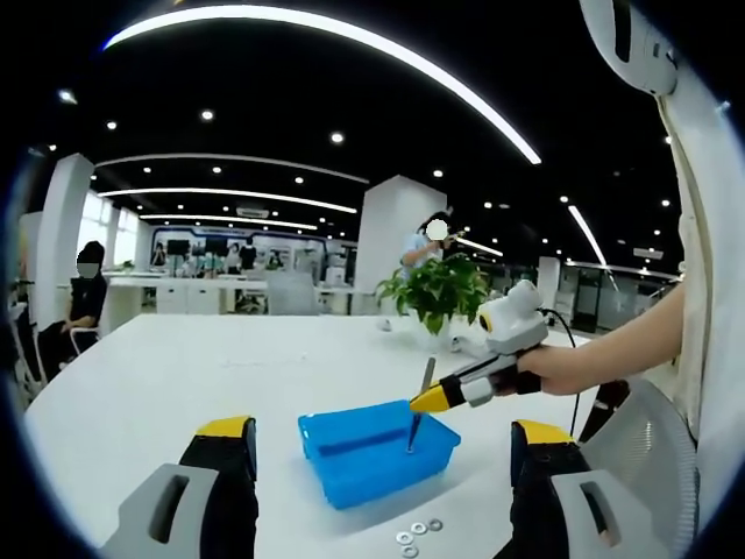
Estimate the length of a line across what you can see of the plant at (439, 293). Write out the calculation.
Physical size: about 32.8 cm
Edge pixels: (397, 309), (484, 278)
Size in the image = sqrt((484 - 397)^2 + (309 - 278)^2) = 92 px
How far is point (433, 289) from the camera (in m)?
0.758
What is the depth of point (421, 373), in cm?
60.5
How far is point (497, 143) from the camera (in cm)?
222.8
